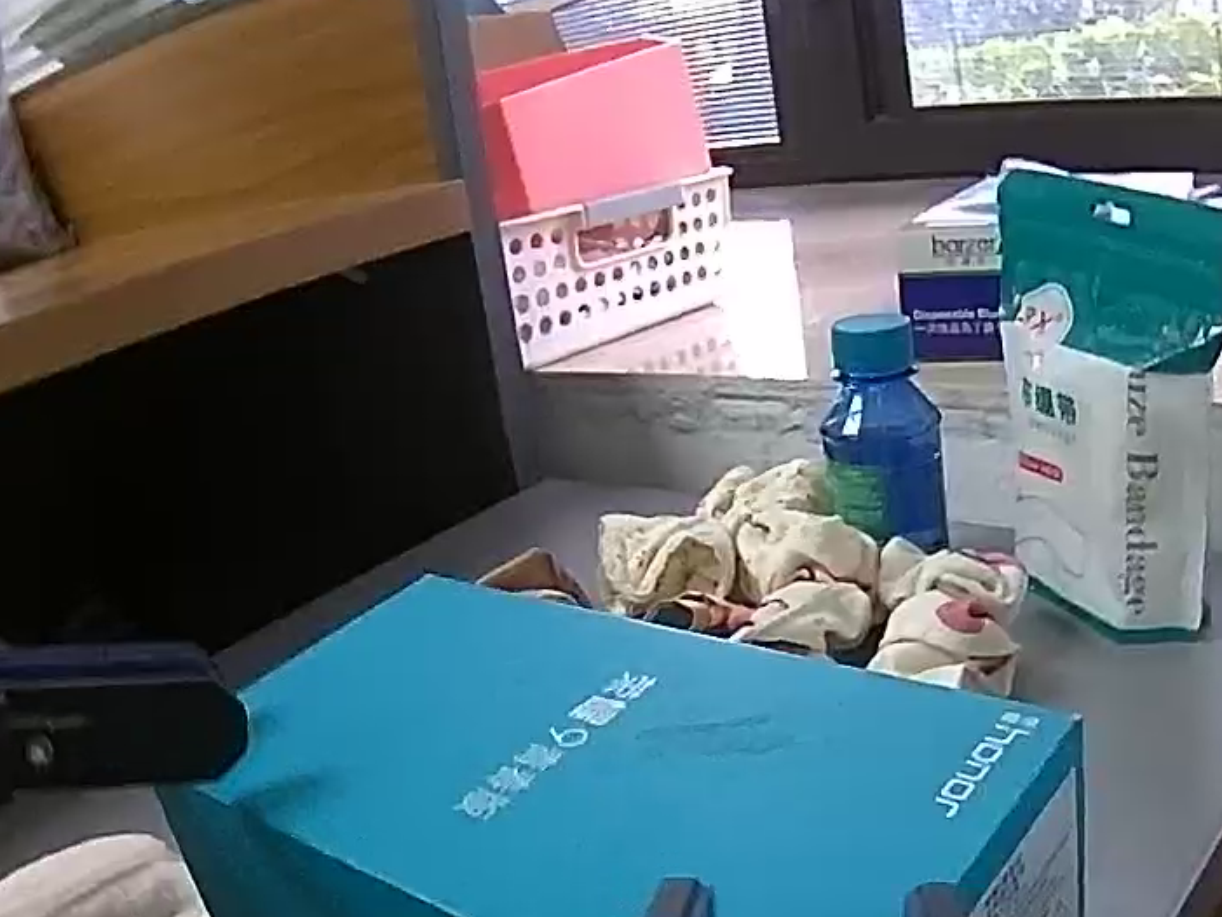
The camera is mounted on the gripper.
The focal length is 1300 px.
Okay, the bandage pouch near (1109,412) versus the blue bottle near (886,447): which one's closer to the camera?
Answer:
The bandage pouch.
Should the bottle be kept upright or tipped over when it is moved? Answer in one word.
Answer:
Upright
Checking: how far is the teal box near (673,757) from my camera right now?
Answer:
Around 7.8 inches.
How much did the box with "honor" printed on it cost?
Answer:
Can't tell from the photo.
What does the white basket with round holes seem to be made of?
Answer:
It seems to be made of plastic.
